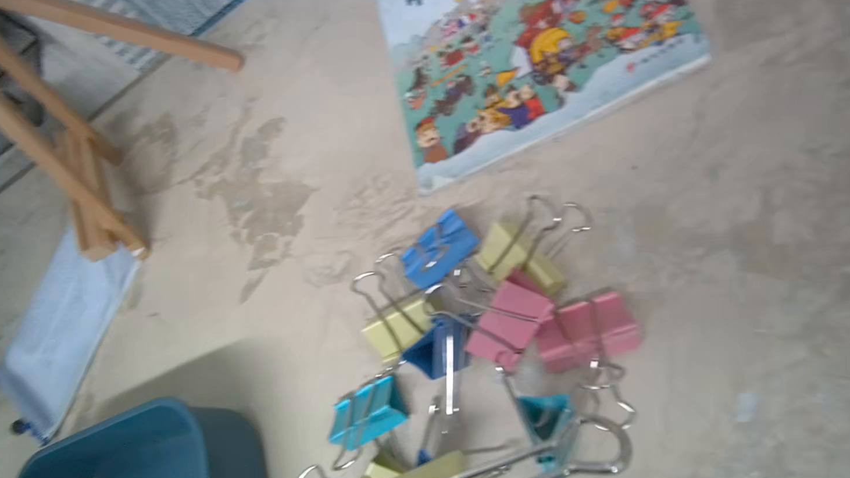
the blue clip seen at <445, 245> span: 2.0 inches
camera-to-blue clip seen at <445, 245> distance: 10.6 inches
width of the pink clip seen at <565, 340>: 1.3 inches
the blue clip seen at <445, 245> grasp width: 1.3 inches
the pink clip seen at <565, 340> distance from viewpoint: 8.6 inches
